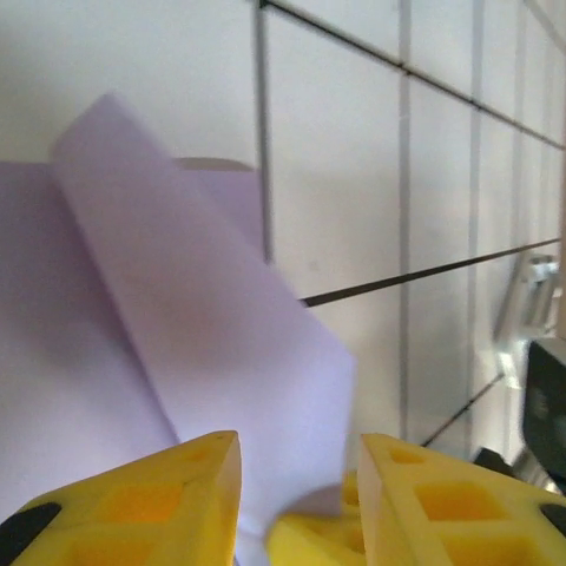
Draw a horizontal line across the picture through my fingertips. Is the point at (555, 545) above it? No.
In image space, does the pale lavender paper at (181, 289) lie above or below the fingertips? Above.
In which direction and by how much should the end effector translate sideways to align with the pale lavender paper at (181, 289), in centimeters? Left: 3.1 cm.
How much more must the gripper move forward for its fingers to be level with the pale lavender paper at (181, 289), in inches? 1.7 in.
